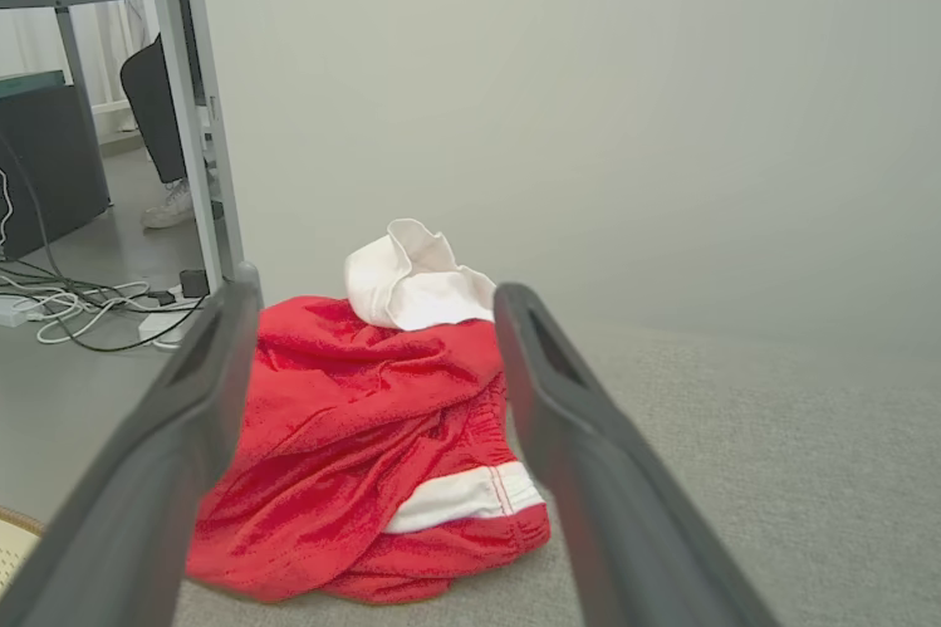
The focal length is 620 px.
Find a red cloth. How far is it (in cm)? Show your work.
Location: (376, 403)
Edges: (361, 599), (400, 332)
Size in pixels = √((400 − 361)² + (599 − 332)²) = 270 px
True size ≈ 12.2 cm
Distance from the camera = focal length × true size ÷ size in pixels = 620 × 12.2 ÷ 270 = 28.0 cm
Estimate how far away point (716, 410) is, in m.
0.365
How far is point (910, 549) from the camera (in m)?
0.256
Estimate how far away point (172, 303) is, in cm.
139.8
